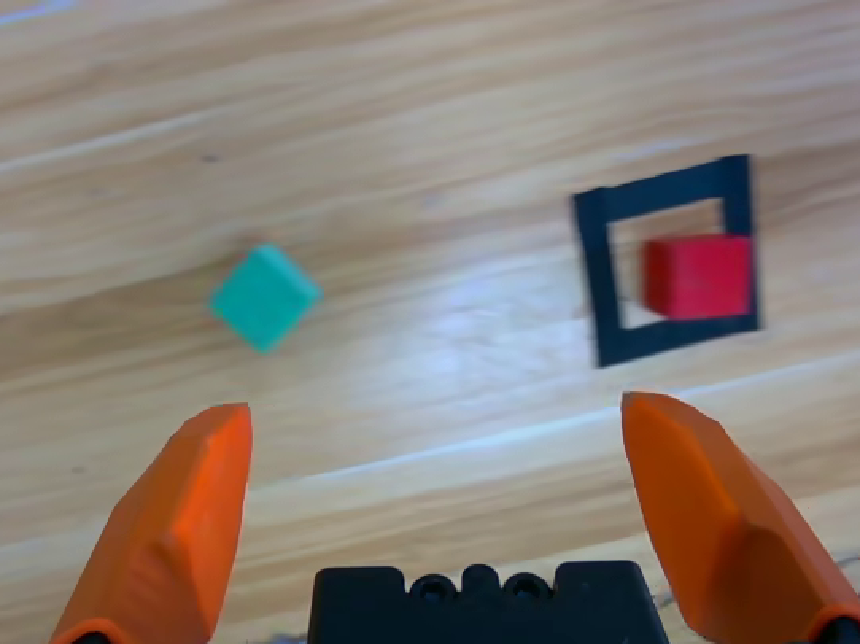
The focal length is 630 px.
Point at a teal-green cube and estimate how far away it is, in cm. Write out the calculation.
Position in the image: (263, 294)
Opposite edges: (234, 269), (296, 324)
Apparent size = √((296 − 234)² + (324 − 269)²) = 83 px
Actual size ≈ 4.1 cm
Distance from the camera = focal length × actual size ÷ apparent size = 630 × 4.1 ÷ 83 = 31.1 cm
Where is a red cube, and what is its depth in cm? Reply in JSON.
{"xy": [700, 275], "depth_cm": 32.1}
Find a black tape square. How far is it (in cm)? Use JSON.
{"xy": [593, 272], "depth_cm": 35.9}
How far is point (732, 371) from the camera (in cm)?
37.7
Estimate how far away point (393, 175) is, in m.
0.34
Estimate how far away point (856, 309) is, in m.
0.37
